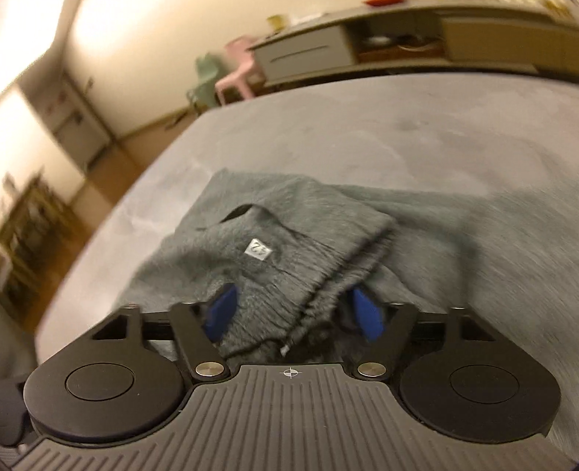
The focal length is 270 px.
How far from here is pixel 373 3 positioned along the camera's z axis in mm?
1027

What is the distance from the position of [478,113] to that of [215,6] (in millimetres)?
2277

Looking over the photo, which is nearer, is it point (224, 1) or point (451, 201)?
point (451, 201)

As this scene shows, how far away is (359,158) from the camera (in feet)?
0.898

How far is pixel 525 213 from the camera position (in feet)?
0.496

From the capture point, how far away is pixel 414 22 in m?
1.022

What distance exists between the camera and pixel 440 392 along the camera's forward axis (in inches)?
1.95

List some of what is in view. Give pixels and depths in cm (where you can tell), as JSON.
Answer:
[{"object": "garment", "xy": [295, 216]}, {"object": "bunched waistband", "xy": [288, 290], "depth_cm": 14.6}, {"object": "small white size tag", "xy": [259, 249]}, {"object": "pink chair", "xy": [240, 76], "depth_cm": 172.4}]

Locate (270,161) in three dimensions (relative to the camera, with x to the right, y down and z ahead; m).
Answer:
(-0.025, -0.095, 0.346)

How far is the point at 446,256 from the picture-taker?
172 mm

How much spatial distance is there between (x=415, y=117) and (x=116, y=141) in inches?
215.36

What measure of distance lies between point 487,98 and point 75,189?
202.21 inches

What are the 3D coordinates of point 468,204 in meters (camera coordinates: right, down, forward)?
(0.139, -0.023, 0.180)

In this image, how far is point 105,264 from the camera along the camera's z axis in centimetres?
39.6

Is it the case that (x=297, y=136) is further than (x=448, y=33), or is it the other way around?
(x=448, y=33)

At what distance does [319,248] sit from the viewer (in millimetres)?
157

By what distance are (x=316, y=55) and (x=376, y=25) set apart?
405mm

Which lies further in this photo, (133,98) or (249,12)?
(133,98)
